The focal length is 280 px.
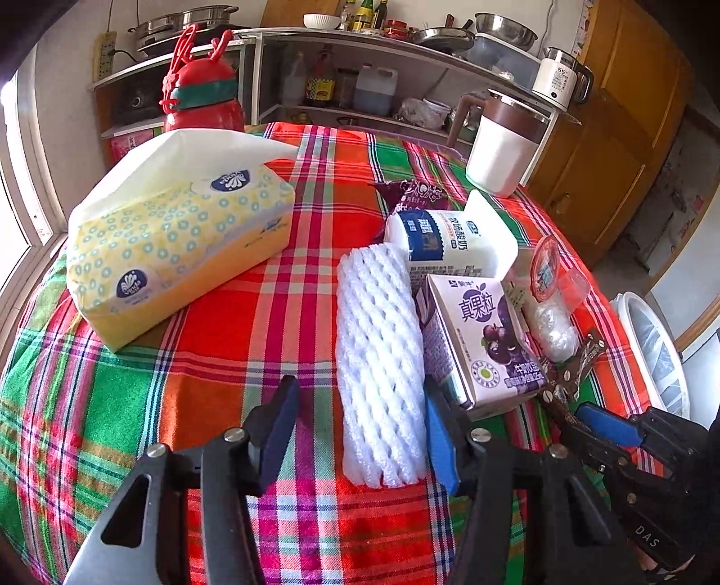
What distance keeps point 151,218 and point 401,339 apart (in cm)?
13.0

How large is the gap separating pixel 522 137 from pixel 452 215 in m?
0.225

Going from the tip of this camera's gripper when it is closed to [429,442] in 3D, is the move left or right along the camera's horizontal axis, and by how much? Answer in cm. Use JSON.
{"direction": "right", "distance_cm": 2.7}

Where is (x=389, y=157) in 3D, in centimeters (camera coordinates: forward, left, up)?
(30.6, -4.1, 18.9)

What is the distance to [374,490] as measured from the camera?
101mm

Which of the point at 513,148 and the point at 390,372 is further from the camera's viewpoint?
the point at 513,148

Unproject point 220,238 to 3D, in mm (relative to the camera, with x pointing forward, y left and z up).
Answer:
(122, 67, 35)

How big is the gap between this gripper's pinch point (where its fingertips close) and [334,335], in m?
0.028

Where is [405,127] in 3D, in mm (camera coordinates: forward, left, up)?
(956, -205, 753)

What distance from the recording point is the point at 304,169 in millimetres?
252

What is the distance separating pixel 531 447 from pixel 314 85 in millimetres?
1200

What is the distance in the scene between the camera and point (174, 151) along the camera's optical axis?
0.107 m

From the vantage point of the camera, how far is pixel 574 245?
1.139 meters

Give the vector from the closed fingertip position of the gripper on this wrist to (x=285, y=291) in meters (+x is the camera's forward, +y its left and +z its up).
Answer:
(0.026, 0.041, 0.045)

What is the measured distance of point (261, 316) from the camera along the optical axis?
0.474 feet

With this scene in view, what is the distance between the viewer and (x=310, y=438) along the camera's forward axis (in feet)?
0.363

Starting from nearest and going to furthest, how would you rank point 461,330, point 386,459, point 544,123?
point 386,459
point 461,330
point 544,123

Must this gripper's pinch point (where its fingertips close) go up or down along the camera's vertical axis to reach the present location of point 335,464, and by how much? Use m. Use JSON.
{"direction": "down", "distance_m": 0.031}

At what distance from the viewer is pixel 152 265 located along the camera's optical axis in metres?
0.098

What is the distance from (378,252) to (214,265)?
85 mm

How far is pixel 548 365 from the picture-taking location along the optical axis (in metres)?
0.157

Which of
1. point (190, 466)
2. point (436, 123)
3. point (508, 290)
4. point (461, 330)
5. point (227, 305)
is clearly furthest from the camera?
point (436, 123)

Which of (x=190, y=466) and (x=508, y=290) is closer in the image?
(x=190, y=466)

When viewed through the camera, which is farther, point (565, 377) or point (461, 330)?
point (565, 377)

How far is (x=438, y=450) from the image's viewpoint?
0.265ft

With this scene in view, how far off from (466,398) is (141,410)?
0.483 ft

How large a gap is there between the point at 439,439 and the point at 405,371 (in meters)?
0.029
